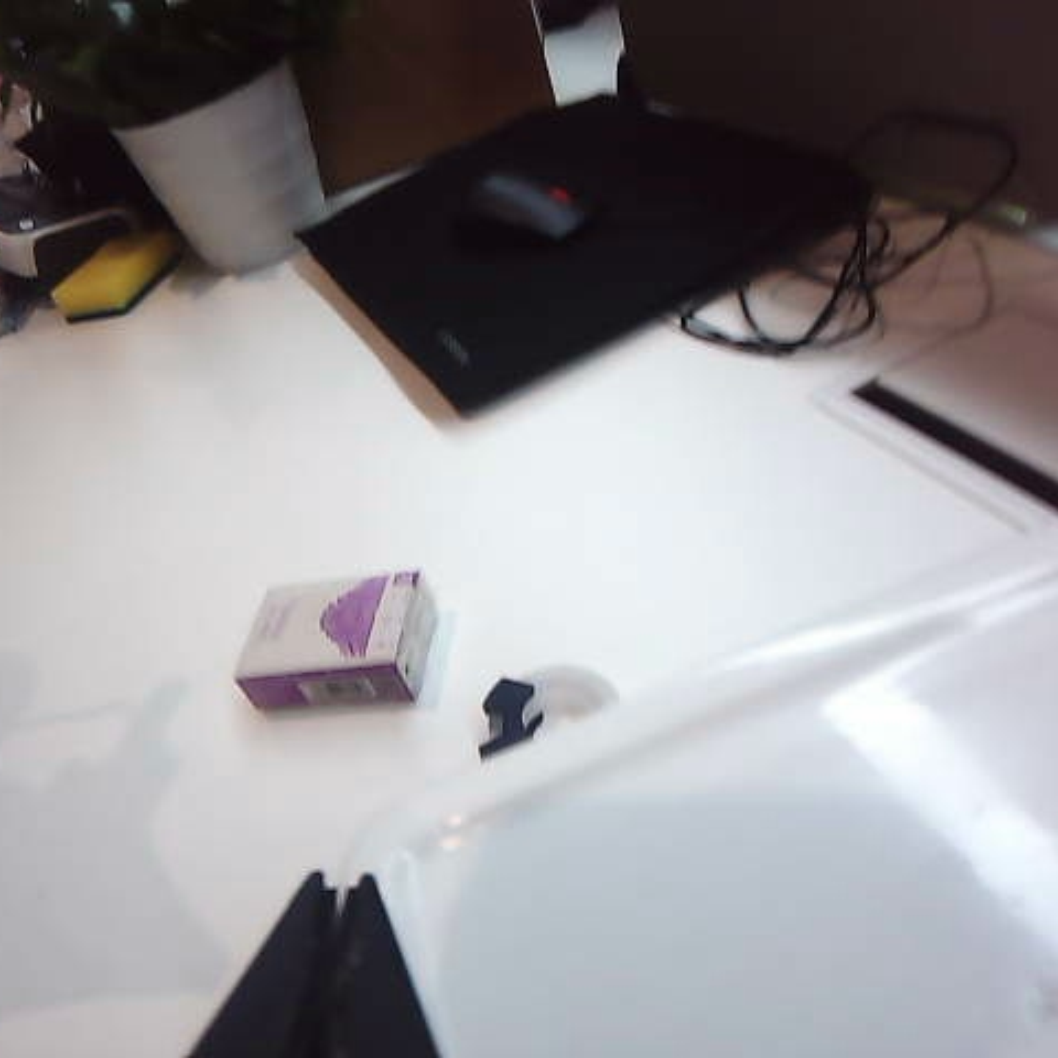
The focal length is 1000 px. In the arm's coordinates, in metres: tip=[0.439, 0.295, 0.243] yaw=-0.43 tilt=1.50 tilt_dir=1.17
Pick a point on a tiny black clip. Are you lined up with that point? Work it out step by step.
Tiny black clip: pixel (508, 710)
Where the gripper would land if it went straight down: below the picture
Offset right in the picture: about -0.020 m
Offset up in the picture: about 0.204 m
Picture right, in the arm's axes = (cos(yaw), sin(yaw)) = (cos(-0.43), sin(-0.43)) = (0.909, -0.417)
Picture up, in the arm's axes = (-sin(yaw), cos(yaw)) = (0.417, 0.909)
Move = offset right * picture right + offset up * picture up = -0.020 * (0.909, -0.417) + 0.204 * (0.417, 0.909) = (0.067, 0.194) m
Goal = tip + move = (0.439, 0.295) + (0.067, 0.194) = (0.506, 0.489) m
Distance to move = sqrt(0.067^2 + 0.194^2) = 0.205 m
Lined up (within 0.02 m)? 0.205 >= 0.02, so no
